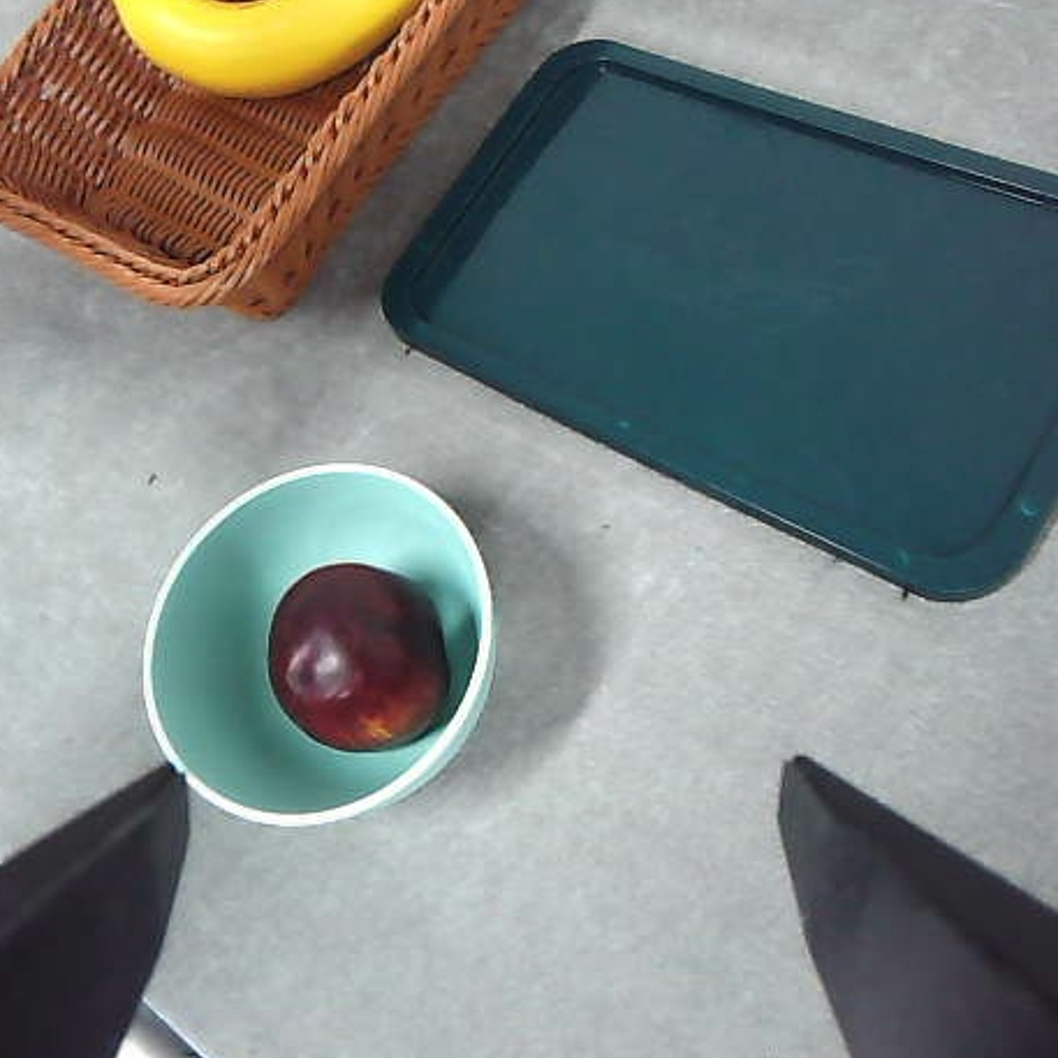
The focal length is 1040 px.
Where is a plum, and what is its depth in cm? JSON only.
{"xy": [359, 672], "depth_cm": 32.6}
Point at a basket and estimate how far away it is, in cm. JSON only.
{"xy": [195, 197], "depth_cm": 49.0}
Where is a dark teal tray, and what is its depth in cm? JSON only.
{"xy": [873, 332], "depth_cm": 37.7}
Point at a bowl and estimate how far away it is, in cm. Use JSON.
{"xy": [221, 725], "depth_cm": 35.6}
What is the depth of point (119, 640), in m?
0.420
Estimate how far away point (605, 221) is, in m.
0.428
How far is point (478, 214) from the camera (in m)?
0.447
